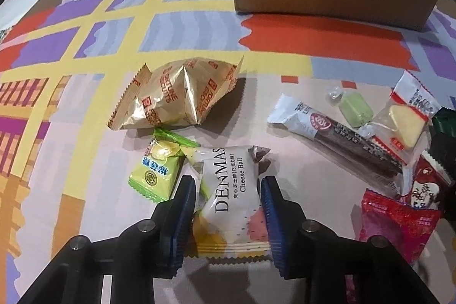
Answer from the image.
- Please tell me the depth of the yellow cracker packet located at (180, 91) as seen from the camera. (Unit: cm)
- About 13.3 cm from the camera.
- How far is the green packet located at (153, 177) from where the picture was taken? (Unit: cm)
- Approximately 13.8 cm.
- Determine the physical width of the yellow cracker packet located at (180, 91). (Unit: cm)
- Approximately 3.9 cm.
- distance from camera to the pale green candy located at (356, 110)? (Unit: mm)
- Its depth is about 150 mm.
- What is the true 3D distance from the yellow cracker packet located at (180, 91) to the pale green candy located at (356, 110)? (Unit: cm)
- Around 12.1 cm.
